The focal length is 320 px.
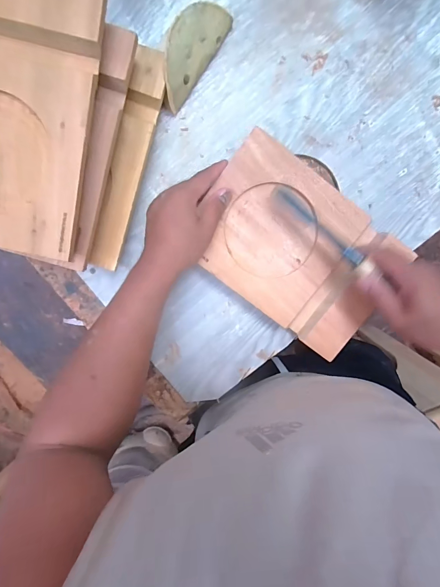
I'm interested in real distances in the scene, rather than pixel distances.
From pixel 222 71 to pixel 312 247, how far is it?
0.803ft

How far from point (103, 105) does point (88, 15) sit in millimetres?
71

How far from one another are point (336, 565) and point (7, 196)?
1.320 ft

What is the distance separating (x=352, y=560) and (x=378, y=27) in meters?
0.534

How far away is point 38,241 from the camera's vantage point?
0.335 metres

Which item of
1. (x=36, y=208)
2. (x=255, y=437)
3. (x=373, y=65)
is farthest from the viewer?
(x=373, y=65)

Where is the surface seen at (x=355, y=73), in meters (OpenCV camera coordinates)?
(0.168, -0.271, 0.416)

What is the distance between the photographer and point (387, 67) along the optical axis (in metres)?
0.414

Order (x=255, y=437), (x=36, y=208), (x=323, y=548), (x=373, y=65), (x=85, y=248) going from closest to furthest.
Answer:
(x=323, y=548) < (x=255, y=437) < (x=36, y=208) < (x=85, y=248) < (x=373, y=65)

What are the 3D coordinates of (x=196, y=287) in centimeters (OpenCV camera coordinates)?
(-3.2, -0.7, 44.2)

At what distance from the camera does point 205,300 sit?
44.5 centimetres

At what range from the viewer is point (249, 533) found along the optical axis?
15.8cm

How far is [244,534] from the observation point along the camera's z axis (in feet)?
0.519

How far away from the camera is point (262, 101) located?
420mm

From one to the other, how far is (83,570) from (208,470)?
0.082 meters

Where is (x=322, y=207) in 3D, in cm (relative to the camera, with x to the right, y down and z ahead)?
(12.4, -10.3, 39.8)

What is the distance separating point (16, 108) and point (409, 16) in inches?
18.22

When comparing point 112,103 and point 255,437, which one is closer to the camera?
point 255,437

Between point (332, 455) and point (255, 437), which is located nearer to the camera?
point (332, 455)

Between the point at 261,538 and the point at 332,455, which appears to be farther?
the point at 332,455

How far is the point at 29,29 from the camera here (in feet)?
1.003

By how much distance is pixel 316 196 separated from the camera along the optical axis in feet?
1.301

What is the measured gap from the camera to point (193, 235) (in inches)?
14.44
